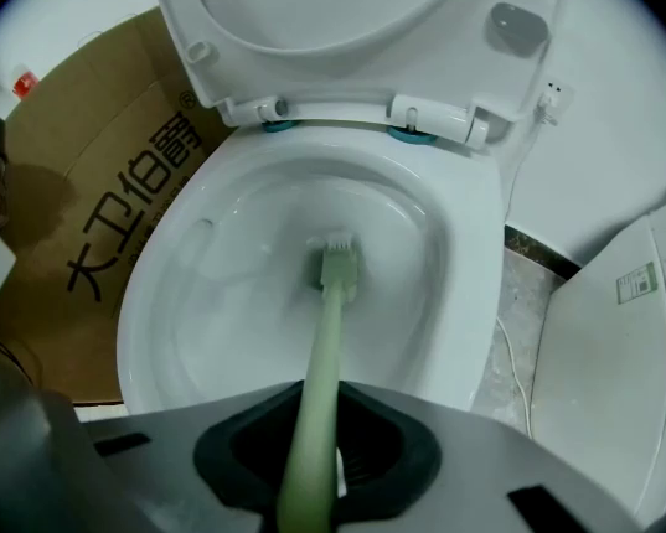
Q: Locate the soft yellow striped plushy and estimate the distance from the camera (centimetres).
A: not found
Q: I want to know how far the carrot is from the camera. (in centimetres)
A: no carrot visible
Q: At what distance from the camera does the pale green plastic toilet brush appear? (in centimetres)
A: 11.4
